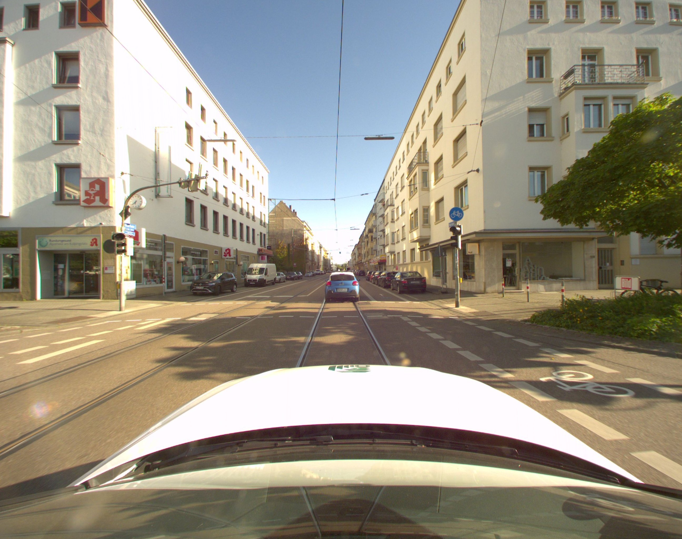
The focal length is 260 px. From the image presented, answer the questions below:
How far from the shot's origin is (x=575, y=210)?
742 centimetres

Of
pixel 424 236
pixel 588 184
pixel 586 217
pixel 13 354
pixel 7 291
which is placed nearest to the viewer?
pixel 13 354

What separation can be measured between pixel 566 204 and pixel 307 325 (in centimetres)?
842

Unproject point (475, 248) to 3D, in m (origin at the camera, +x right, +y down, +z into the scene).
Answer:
(7.25, -1.11, 14.28)

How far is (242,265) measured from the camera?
30.9 meters

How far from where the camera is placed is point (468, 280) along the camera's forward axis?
15.7 m

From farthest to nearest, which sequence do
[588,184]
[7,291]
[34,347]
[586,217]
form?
1. [7,291]
2. [586,217]
3. [588,184]
4. [34,347]

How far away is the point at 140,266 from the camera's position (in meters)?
15.8

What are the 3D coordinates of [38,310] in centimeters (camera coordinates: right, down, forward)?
(-1266, 174, 1052)

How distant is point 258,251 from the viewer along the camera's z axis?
3671cm

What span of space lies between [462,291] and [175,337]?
14669 mm

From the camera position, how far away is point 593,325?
20.0ft

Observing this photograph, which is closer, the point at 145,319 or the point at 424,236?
the point at 145,319

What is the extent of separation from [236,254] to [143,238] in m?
11.2

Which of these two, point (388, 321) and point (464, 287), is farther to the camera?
point (464, 287)

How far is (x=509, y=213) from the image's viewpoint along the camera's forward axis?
13.9 meters

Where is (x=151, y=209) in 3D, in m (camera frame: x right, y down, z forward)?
(-12.48, -3.74, 16.41)

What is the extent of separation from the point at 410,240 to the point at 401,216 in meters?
8.73

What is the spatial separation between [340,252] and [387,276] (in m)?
38.3

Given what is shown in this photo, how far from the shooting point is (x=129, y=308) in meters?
11.4

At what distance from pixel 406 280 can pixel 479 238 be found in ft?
16.1

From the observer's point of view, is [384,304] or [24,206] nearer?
[384,304]

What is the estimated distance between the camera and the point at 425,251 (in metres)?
24.1
